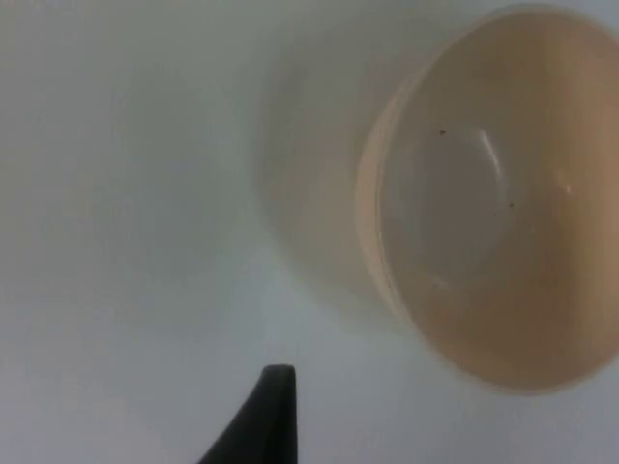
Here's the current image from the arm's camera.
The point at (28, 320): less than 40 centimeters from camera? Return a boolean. True
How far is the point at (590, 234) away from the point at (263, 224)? 14.5 centimeters
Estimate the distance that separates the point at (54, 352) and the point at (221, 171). 9.9 centimeters
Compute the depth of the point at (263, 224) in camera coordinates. 26.3 centimeters
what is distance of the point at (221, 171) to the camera 25.5 centimeters
